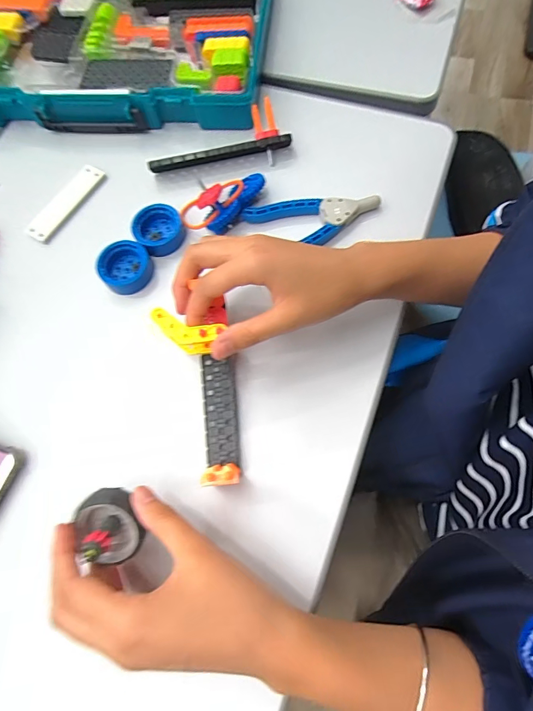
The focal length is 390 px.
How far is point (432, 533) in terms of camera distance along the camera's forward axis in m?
0.353

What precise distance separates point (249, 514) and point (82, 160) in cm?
40.7

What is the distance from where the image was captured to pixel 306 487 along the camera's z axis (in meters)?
0.305

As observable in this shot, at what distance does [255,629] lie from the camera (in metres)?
0.216

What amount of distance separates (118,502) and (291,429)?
13.8 centimetres

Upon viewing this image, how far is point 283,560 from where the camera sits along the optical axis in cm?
28.6

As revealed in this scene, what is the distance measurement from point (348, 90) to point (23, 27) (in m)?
0.388

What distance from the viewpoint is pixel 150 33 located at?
1.456 ft

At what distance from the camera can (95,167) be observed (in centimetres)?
41.9

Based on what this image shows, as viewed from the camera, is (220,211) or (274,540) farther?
(220,211)

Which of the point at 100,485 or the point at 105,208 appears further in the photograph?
the point at 105,208

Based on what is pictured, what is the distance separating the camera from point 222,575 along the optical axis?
0.228 meters

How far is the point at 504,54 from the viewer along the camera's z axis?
4.237 feet

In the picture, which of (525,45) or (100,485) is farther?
(525,45)

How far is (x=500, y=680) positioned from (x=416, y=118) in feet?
1.623

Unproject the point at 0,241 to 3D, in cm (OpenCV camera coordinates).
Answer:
(-27.4, -11.7, 40.2)

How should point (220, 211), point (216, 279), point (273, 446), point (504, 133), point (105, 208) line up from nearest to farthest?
point (216, 279)
point (273, 446)
point (220, 211)
point (105, 208)
point (504, 133)

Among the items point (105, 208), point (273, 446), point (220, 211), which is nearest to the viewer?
point (273, 446)

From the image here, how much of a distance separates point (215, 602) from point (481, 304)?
0.217m

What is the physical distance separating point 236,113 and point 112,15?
0.733 feet

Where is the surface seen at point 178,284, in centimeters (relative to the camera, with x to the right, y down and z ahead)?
(-6.8, -5.5, 30.0)

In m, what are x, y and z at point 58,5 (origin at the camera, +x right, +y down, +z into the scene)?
(-0.250, -0.422, 0.470)

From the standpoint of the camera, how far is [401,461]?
1.227ft
